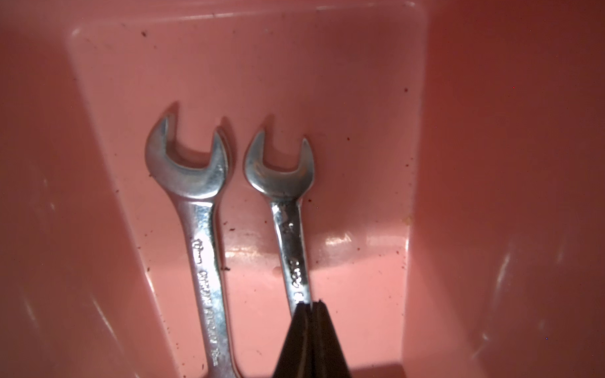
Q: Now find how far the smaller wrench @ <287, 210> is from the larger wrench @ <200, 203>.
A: 40 millimetres
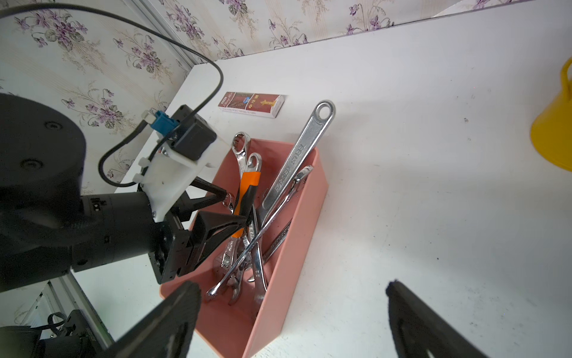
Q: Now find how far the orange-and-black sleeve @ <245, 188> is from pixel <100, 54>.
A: 664 millimetres
